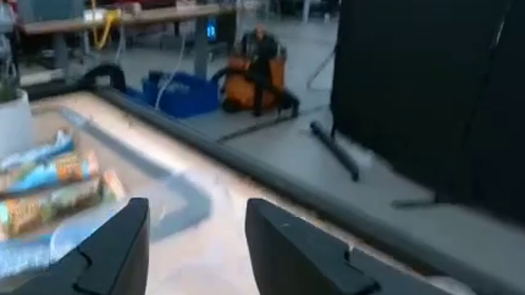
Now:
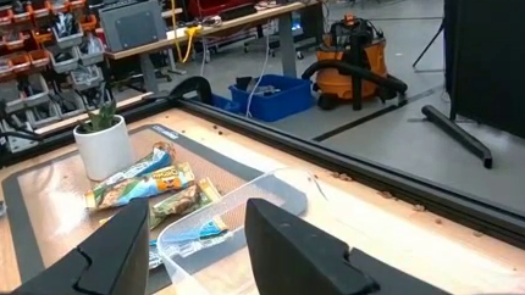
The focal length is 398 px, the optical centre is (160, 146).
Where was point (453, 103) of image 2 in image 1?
[334, 120]
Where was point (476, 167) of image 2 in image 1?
[346, 180]
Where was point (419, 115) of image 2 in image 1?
[307, 128]
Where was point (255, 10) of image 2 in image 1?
[175, 4]
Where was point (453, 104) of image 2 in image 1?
[334, 121]
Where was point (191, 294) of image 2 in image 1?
out of view
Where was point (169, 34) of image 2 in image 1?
[86, 14]
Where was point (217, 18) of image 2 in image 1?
[138, 6]
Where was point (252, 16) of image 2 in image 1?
[171, 10]
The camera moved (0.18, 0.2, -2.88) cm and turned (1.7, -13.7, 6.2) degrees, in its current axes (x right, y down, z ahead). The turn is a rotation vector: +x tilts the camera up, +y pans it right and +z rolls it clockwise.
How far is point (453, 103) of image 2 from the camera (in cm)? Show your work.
Match in image 1: (334, 120)
Lens distortion: small
Corrected for the turn = (334, 120) rotated by (-1.7, 13.7, -6.2) degrees = (458, 102)
Parallax in x = 458 - 453 = 5 px, too small to triangulate
Depth: about 228.2 cm
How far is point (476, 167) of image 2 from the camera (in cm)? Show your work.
Match in image 1: (346, 180)
Lens distortion: small
Corrected for the turn = (346, 180) rotated by (-1.7, 13.7, -6.2) degrees = (484, 169)
Parallax in x = 484 - 476 = 8 px, too small to triangulate
Depth: about 178.9 cm
